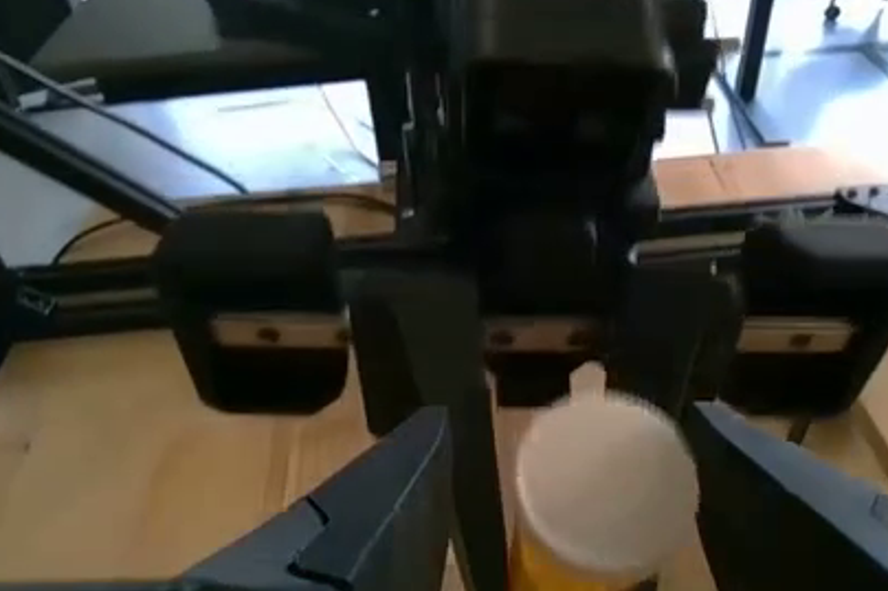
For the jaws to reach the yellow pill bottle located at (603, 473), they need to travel 0.2 cm right, 0.3 cm down and 0.7 cm back.
